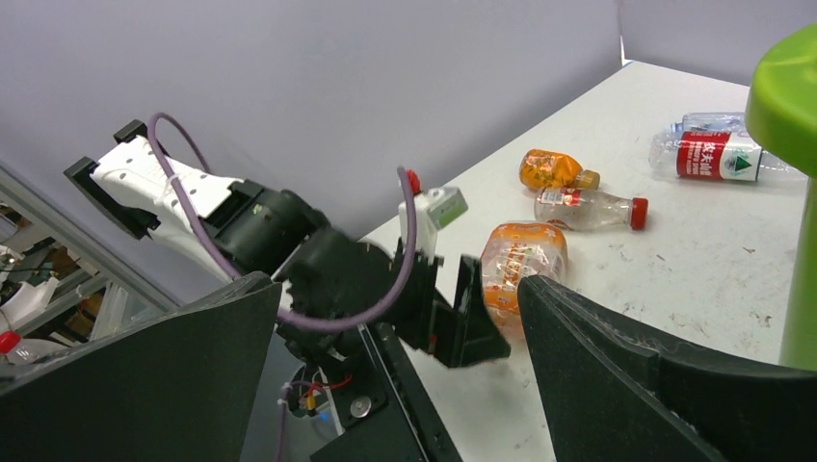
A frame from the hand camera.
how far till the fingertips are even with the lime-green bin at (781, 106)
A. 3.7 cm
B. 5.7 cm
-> A. 3.7 cm
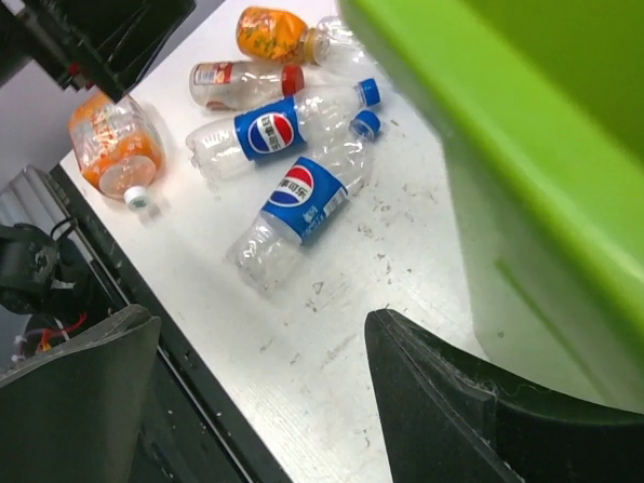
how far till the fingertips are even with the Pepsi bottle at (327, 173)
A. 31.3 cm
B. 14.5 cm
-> A. 31.3 cm
